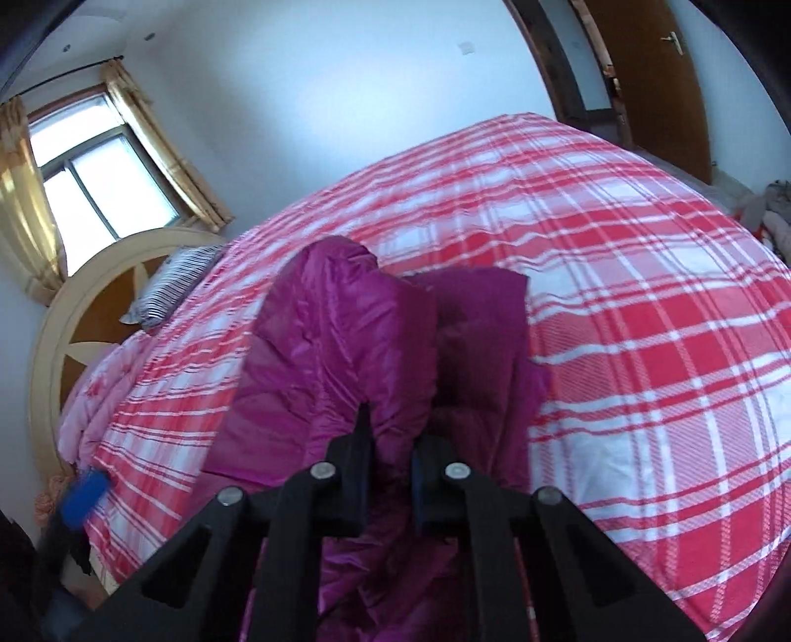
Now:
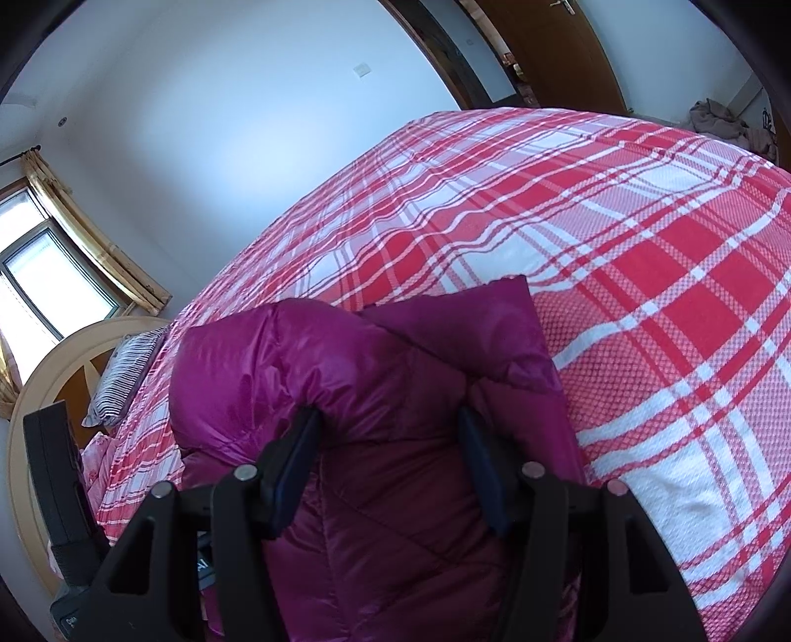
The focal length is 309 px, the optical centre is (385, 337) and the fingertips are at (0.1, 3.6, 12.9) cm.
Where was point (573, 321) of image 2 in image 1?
[578, 336]
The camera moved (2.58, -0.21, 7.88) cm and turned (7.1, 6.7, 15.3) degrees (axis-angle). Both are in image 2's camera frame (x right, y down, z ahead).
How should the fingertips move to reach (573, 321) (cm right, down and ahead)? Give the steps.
Same point in image 1: (578, 336)
Lens distortion: too large to triangulate
Depth by eye ≈ 12.1 cm
Right of the camera ≈ 8.6 cm
Down from the camera ≈ -0.8 cm
From the fingertips = (right, down, depth) - fingertips = (8.6, -0.8, 12.1) - (0.1, 3.6, 12.9) = (8.5, -4.4, -0.8) cm
Between the fingers? no
